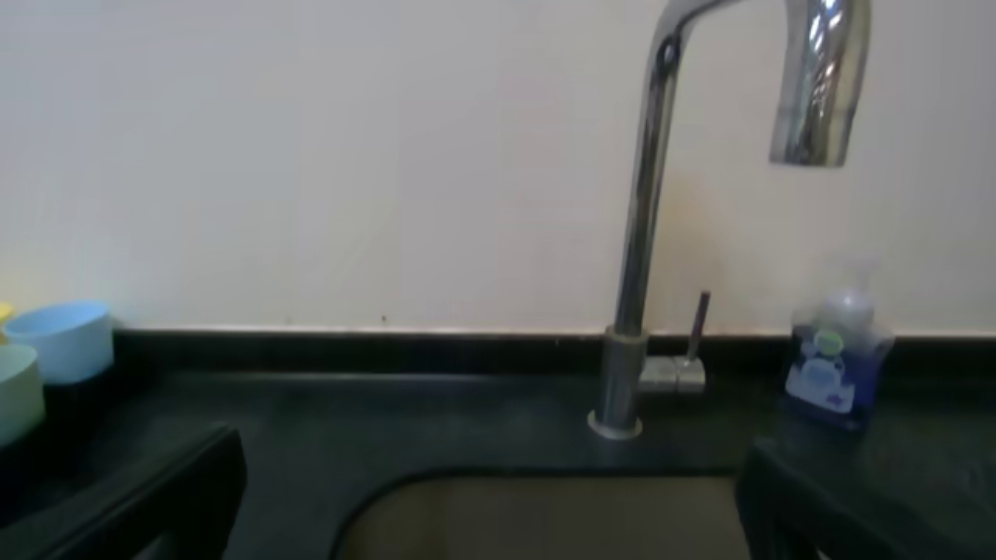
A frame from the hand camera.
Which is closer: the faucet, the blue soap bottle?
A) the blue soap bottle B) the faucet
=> B
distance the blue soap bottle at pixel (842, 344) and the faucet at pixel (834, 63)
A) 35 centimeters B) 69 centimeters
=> A
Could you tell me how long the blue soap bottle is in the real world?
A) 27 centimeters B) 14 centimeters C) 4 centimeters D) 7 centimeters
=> B
